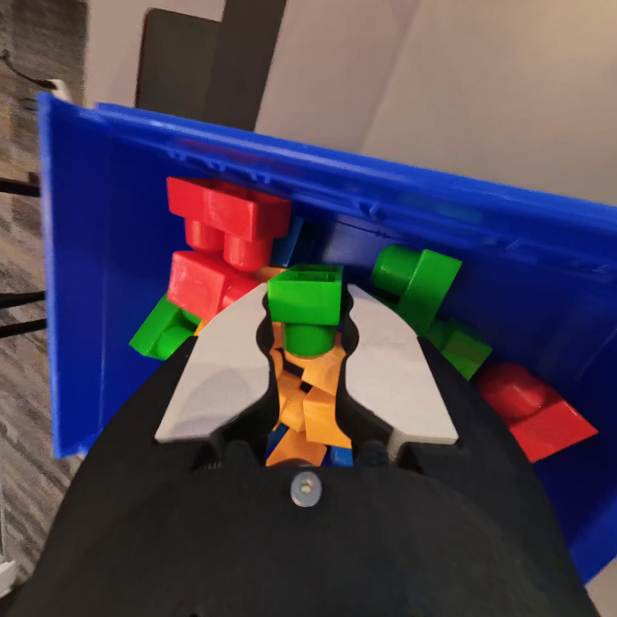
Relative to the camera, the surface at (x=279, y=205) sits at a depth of 0.134 m.
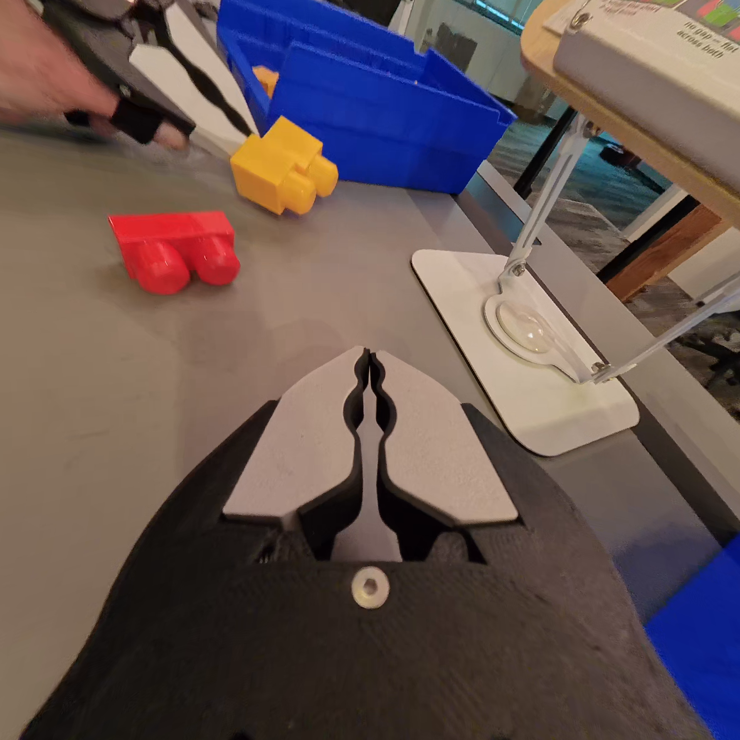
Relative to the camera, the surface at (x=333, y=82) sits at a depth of 0.267 m.
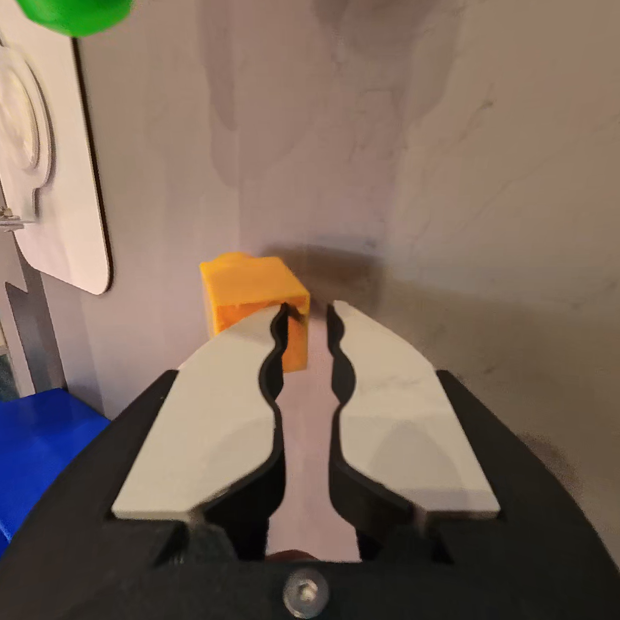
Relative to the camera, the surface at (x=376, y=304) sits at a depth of 0.141 m.
